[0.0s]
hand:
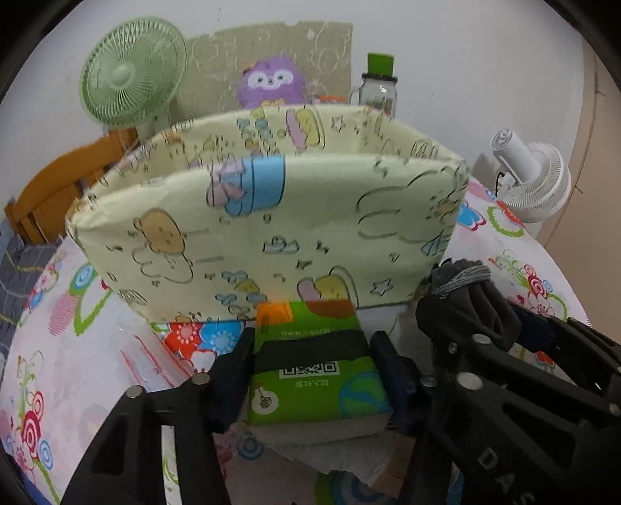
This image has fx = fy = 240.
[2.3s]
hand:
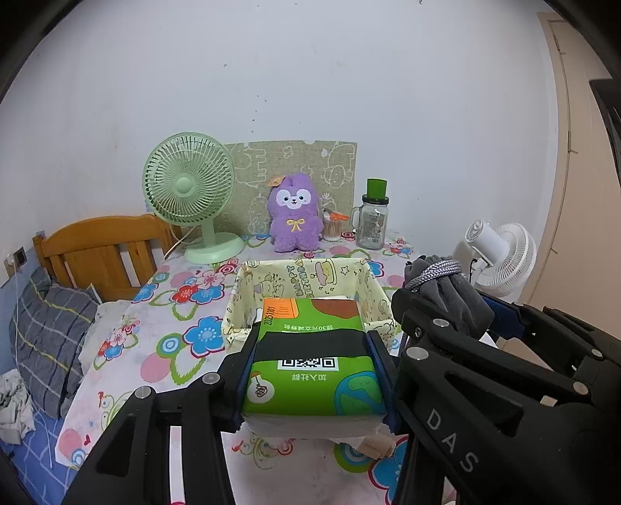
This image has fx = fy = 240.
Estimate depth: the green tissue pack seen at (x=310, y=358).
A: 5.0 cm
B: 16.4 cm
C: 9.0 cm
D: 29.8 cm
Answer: C
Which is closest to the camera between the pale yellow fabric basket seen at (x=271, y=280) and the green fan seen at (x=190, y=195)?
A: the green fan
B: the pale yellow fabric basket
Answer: B
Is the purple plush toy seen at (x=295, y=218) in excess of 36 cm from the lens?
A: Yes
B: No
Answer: A
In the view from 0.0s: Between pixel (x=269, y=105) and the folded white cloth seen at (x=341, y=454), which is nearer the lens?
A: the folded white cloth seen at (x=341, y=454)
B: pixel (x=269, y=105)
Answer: A
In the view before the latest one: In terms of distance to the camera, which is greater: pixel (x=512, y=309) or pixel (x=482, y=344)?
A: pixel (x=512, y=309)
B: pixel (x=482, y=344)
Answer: A
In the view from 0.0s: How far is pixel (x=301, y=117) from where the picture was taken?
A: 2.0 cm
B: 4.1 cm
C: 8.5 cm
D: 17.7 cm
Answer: D
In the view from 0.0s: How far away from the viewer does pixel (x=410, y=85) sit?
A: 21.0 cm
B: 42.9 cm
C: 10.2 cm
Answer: B
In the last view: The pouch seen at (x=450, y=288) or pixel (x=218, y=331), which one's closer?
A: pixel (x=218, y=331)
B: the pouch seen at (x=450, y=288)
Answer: B
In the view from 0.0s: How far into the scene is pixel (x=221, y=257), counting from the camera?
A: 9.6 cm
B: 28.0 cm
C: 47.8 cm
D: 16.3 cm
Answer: A
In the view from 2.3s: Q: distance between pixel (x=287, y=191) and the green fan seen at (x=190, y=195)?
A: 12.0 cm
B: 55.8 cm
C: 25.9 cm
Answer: C
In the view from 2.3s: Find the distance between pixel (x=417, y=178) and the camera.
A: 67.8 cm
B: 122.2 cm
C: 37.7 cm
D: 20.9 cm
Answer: A
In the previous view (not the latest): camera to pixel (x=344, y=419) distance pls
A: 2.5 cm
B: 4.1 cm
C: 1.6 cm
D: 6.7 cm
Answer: D
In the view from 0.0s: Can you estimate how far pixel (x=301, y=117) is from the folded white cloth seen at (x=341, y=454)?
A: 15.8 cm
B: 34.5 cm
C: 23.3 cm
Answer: C
